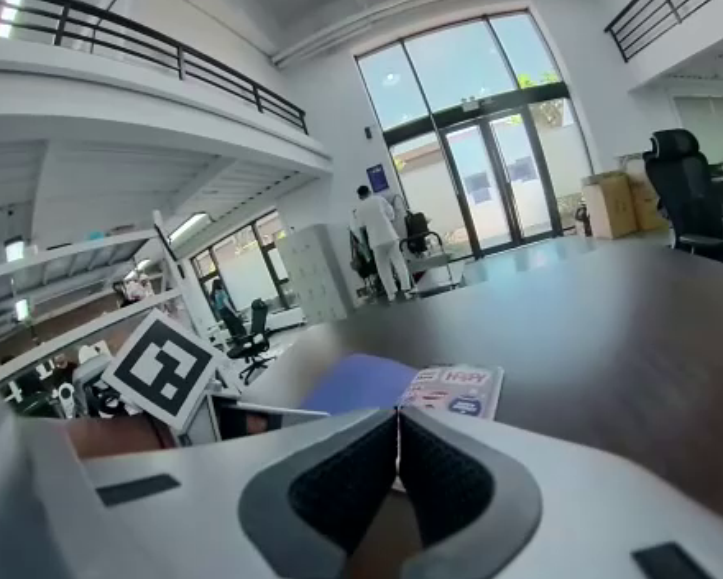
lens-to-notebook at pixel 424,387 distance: 0.4 m
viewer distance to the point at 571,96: 2.8 m
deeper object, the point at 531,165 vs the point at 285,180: The point at 285,180
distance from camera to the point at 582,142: 3.0 m
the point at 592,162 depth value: 3.0 m
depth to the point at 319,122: 4.1 m
